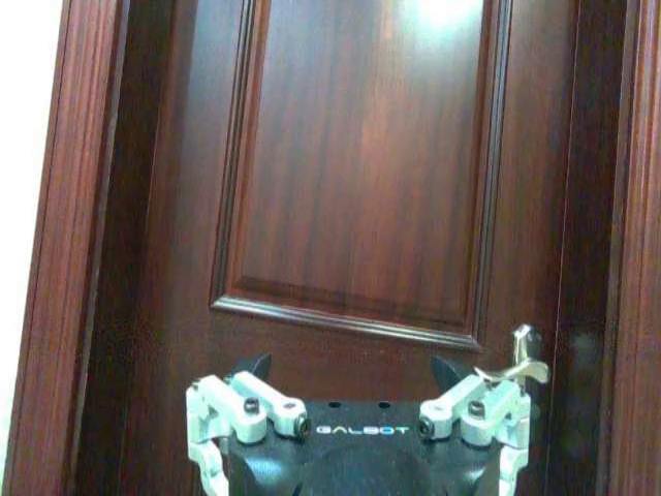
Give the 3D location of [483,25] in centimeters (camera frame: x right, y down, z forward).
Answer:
(24.3, -27.7, 54.3)

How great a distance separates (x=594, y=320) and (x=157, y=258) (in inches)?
24.78

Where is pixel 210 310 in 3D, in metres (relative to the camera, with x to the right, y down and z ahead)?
(-0.190, 0.065, 0.518)

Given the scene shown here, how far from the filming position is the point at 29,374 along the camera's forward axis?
1.337 feet

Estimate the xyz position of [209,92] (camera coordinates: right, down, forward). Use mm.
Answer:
(-197, -191, 531)

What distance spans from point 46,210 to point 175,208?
0.153 m

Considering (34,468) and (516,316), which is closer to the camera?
(34,468)

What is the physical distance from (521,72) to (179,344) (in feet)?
2.054

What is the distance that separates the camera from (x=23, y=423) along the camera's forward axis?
405 millimetres

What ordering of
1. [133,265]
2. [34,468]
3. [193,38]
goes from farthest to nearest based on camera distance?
[193,38]
[133,265]
[34,468]

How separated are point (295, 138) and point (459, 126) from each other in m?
0.260

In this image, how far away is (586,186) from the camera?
1.599ft

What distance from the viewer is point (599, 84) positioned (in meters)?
0.485

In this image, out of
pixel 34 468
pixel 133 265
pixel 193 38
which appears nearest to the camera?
pixel 34 468

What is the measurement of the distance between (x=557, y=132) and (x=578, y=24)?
0.440ft

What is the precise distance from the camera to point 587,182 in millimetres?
488

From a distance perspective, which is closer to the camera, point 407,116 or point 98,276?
point 98,276

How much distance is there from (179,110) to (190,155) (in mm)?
57

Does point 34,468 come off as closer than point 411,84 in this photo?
Yes

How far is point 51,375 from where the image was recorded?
1.342 feet

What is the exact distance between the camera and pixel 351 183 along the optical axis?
53.0 cm

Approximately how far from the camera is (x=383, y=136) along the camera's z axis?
534 millimetres

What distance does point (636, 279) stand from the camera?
417 millimetres
